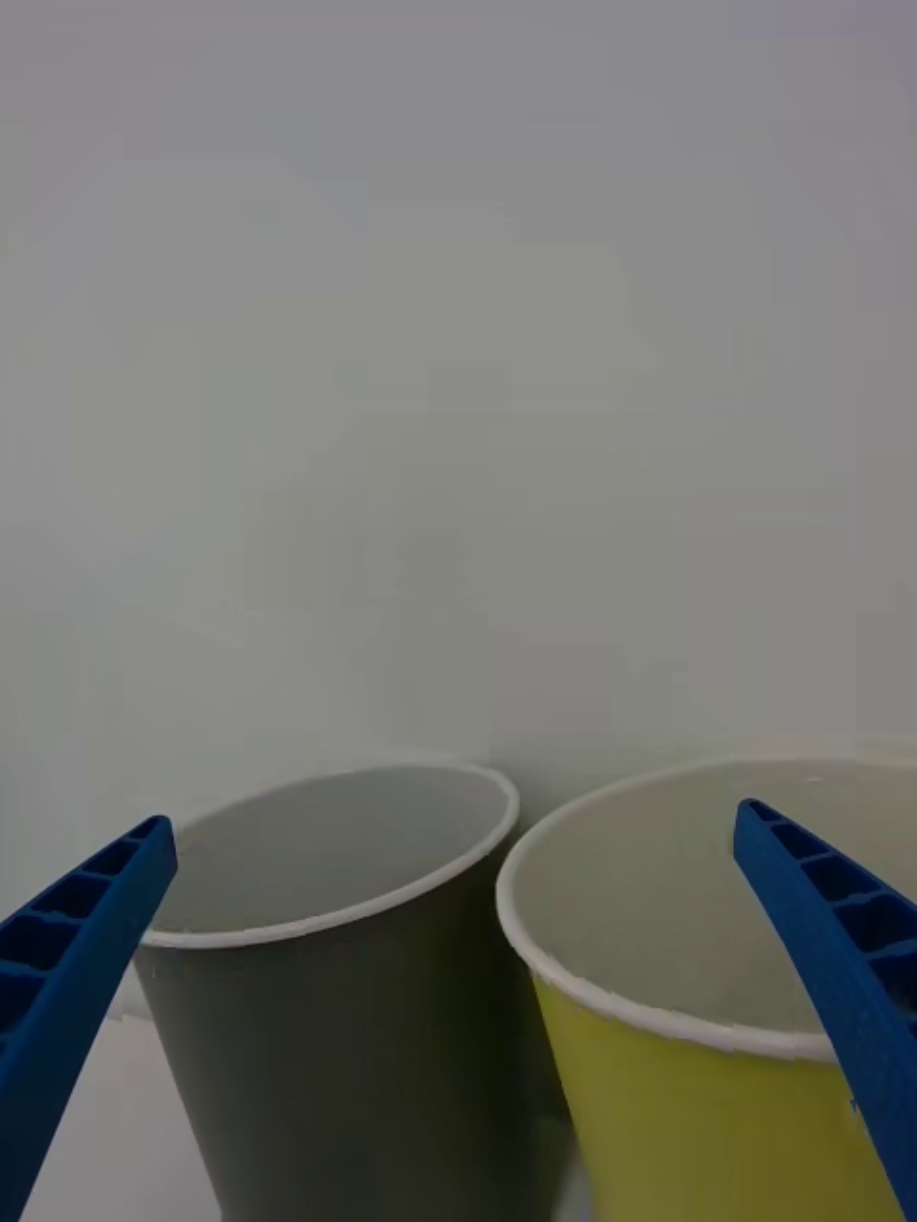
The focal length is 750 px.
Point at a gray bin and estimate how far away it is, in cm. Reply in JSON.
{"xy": [348, 995], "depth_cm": 29.1}
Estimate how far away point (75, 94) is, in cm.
47.3
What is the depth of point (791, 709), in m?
0.351
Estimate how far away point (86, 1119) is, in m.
0.528
